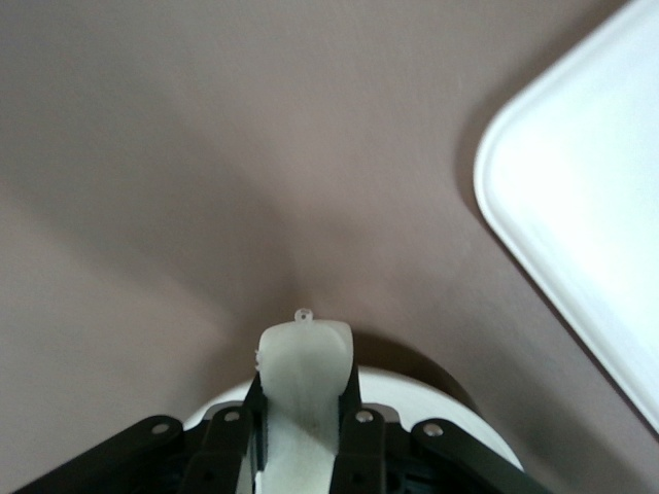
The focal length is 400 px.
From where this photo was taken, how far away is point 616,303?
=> Around 18.1 centimeters.
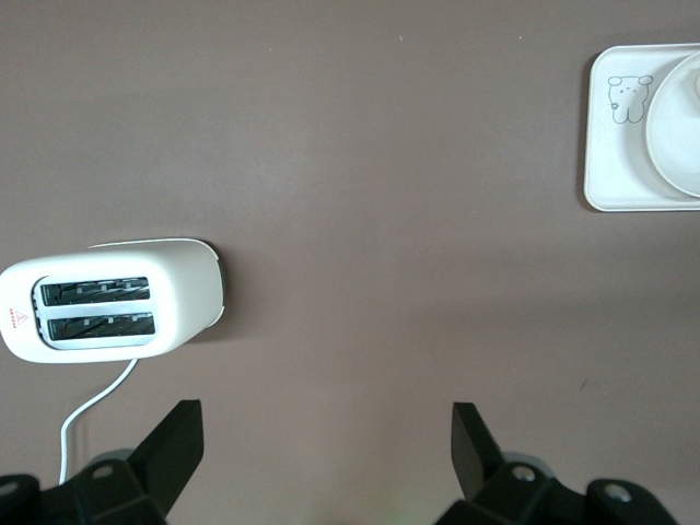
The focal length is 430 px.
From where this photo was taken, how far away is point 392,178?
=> Around 60.7 centimeters.
